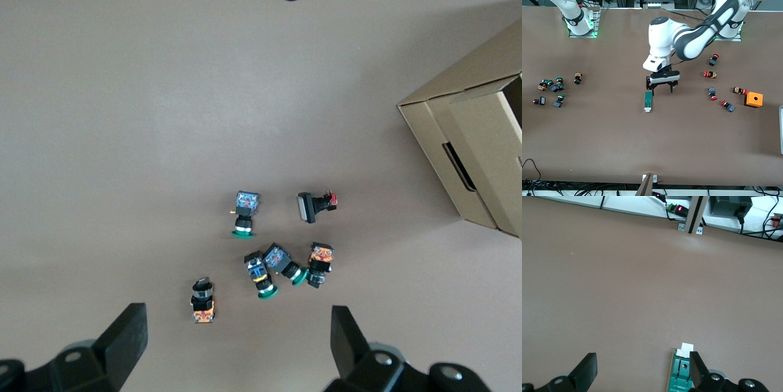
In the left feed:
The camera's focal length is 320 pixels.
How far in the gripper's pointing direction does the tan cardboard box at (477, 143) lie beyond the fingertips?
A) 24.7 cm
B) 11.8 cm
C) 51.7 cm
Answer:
A
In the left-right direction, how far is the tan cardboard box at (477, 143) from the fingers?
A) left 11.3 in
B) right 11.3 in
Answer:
B
